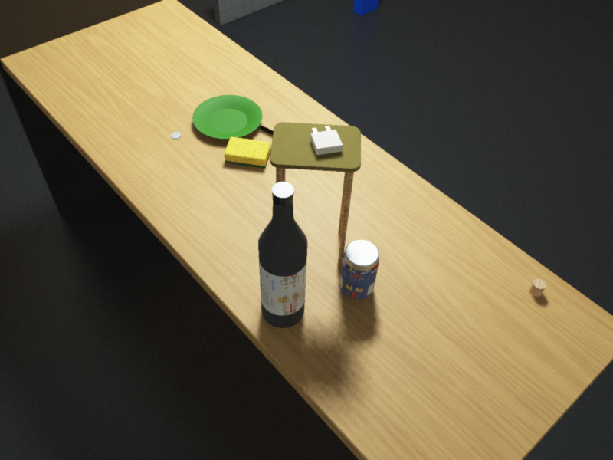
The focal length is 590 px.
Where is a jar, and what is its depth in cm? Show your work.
Location: (358, 269)
Opposite edges: (352, 298), (364, 240)
Apparent size = √((364 - 352)² + (298 - 240)²) = 59 px
Real size ≈ 10.9 cm
Distance = focal length · real size / apparent size = 590 · 10.9 / 59 = 109.0 cm
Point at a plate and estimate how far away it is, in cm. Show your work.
Location: (227, 116)
Opposite edges: (192, 116), (262, 116)
Apparent size = 262 - 192 = 70 px
Real size ≈ 16.0 cm
Distance = focal length · real size / apparent size = 590 · 16.0 / 70 = 134.9 cm
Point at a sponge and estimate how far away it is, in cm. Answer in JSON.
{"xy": [247, 152], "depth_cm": 127.2}
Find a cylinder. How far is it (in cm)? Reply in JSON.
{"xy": [537, 287], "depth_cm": 106.4}
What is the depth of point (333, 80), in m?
2.54
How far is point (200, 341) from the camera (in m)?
1.70
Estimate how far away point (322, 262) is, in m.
1.12
